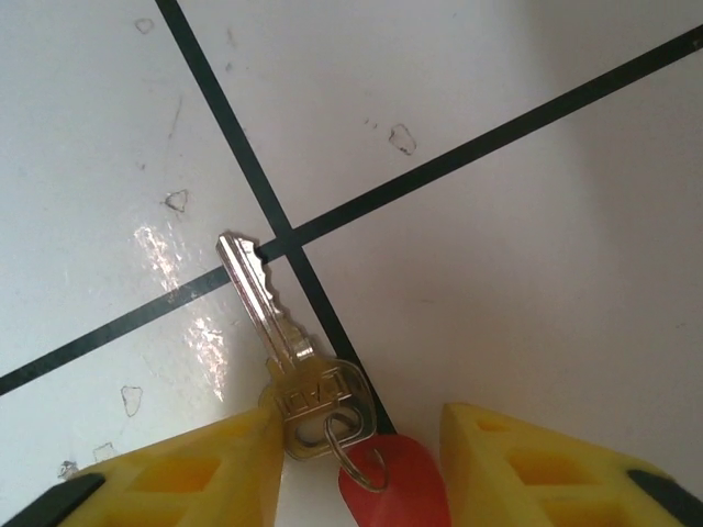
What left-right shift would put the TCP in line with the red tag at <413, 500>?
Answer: right: 11 millimeters
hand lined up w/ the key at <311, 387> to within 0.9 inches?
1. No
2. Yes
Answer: 2.
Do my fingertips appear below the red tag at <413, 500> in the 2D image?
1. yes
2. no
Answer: 2.
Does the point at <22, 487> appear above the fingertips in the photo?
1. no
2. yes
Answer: 1.
